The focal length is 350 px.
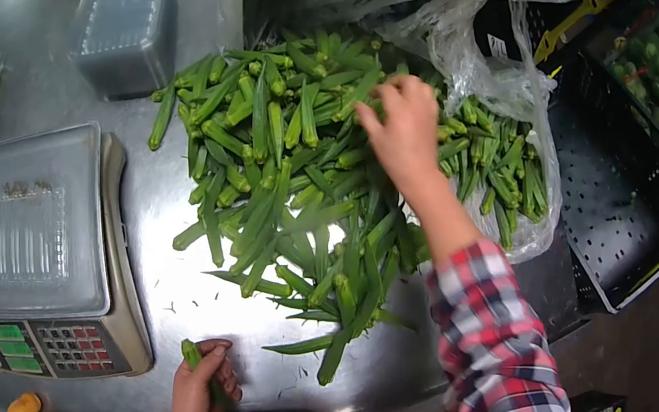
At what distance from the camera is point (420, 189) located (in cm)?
35.3

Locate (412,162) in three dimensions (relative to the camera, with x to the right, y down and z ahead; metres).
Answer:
(0.086, -0.044, 0.355)

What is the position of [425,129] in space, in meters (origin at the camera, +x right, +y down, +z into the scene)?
(0.103, -0.081, 0.363)

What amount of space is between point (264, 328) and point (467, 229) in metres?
0.302

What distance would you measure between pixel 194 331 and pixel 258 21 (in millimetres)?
466

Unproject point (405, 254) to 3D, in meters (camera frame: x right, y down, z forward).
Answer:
(0.103, 0.066, 0.472)

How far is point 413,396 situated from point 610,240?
2.473 ft

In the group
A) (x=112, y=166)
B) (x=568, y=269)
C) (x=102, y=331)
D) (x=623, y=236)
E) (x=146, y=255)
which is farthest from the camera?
(x=623, y=236)

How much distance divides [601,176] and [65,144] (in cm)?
120.0

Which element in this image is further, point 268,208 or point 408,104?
point 268,208

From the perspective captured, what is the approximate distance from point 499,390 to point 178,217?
44.9cm

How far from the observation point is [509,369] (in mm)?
240

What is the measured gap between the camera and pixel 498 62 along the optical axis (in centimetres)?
55.1

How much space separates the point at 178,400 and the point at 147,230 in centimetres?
24.8

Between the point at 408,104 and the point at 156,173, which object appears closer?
the point at 408,104

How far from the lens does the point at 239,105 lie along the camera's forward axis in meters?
0.435

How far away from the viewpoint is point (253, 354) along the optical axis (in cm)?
45.9

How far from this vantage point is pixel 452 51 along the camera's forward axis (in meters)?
0.437

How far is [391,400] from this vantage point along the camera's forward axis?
1.557 feet

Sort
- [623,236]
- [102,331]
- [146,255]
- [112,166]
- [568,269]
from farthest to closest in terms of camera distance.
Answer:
[623,236] > [568,269] > [146,255] > [112,166] > [102,331]

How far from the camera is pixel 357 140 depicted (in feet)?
1.601

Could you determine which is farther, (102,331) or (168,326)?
(168,326)

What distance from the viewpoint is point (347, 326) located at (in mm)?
450
